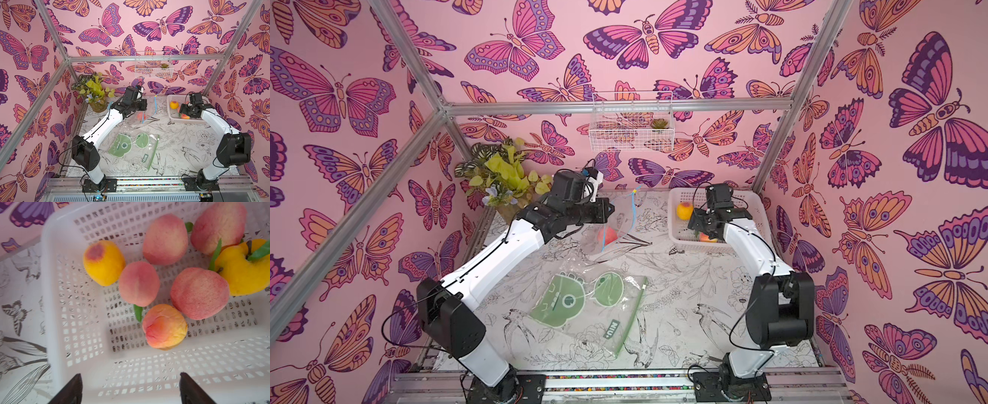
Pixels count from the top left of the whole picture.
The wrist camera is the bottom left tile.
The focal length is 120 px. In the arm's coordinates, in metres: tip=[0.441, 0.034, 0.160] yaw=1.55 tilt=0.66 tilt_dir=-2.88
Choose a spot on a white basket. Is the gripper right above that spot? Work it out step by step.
White basket: at (147, 393)
Going straight down, the gripper lands at: (147, 352)
Error right in the image ≈ 0.008 m
Error up in the image ≈ -0.029 m
Image right, in the arm's axes = (cos(yaw), sin(yaw)) = (cos(1.55), sin(1.55)) = (0.021, 1.000)
Image up, in the arm's axes = (-sin(yaw), cos(yaw)) = (-1.000, 0.021)
Move = error right · image right + error up · image up = 0.008 · (0.021, 1.000) + (-0.029) · (-1.000, 0.021) = (0.029, 0.007) m
Target = tip + move = (0.441, 0.034) + (0.029, 0.007) = (0.470, 0.041) m
Length of the move = √(0.029² + 0.007²) = 0.030 m
Lined up (within 0.02 m)? 0.030 ≥ 0.02, so no
